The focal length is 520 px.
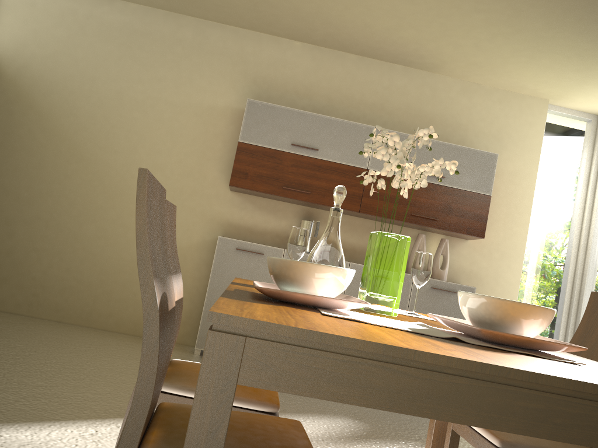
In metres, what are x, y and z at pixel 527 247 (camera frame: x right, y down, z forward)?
(2.27, 0.23, 5.14)

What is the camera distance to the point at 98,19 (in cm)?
478

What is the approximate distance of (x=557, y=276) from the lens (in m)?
5.15

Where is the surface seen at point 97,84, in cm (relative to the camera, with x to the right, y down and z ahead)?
(-185, -128, 474)

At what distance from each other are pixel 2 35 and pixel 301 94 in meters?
2.76

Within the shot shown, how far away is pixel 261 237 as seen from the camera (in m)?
4.79

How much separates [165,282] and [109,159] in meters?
3.83

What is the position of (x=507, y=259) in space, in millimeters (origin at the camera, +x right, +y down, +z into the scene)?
(2013, 341, 4994)

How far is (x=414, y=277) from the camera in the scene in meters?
1.88

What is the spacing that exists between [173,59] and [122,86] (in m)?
0.53

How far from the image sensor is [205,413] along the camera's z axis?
78 centimetres

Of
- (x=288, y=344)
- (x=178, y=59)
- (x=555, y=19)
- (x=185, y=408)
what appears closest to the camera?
(x=288, y=344)

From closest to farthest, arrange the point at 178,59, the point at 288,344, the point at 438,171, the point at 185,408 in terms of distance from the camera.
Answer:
the point at 288,344
the point at 185,408
the point at 438,171
the point at 178,59

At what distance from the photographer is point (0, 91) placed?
4.66 metres

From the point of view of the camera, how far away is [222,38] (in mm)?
4876

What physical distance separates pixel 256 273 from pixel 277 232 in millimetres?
541

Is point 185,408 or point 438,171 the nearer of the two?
point 185,408

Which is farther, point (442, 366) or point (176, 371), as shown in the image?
point (176, 371)

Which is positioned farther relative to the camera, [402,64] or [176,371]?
[402,64]

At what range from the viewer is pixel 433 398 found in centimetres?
82

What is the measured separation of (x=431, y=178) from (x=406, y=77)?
3.61 feet

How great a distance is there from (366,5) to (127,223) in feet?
9.06

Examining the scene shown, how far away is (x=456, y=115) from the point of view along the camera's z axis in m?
5.04
